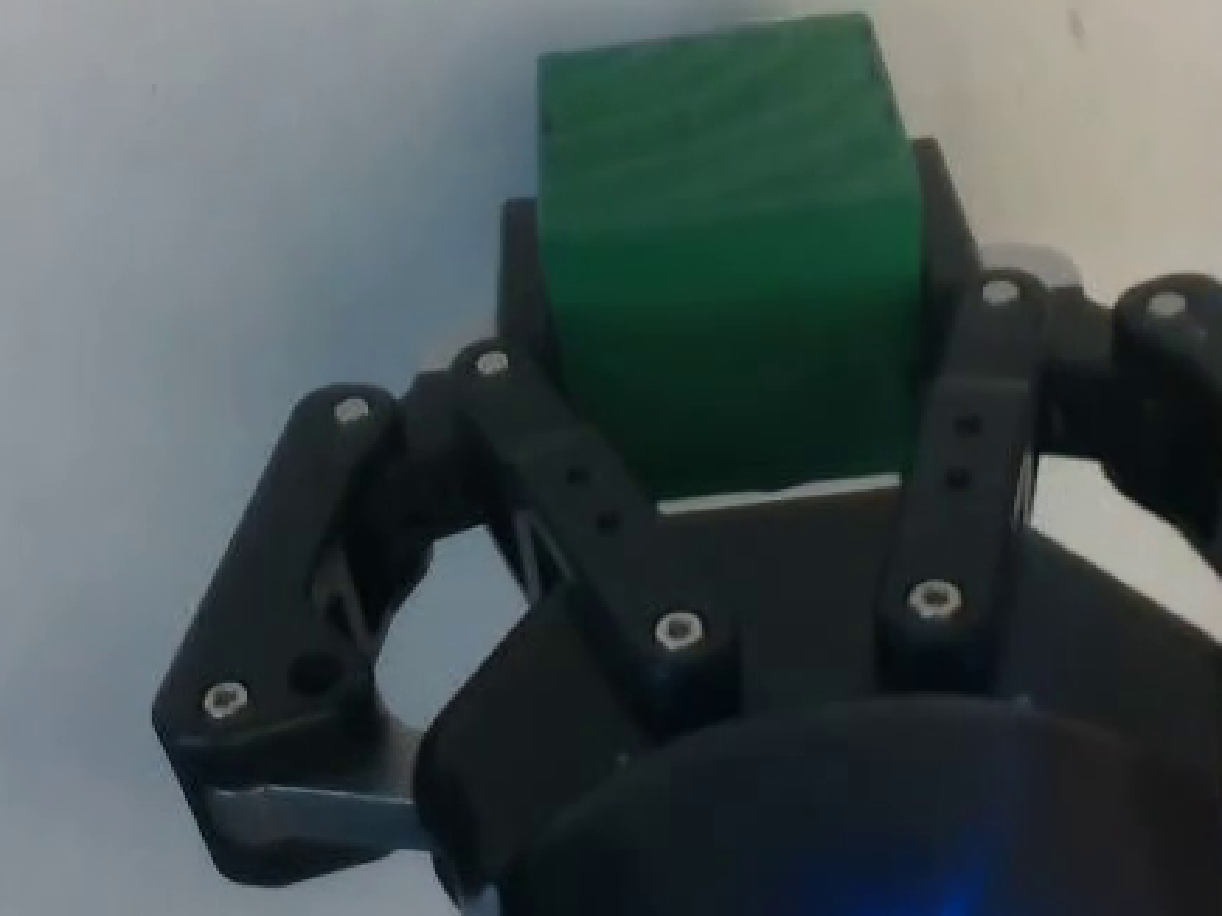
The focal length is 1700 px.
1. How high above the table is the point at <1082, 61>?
Its height is 0.0 cm.
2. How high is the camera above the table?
The camera is at 26.8 cm.
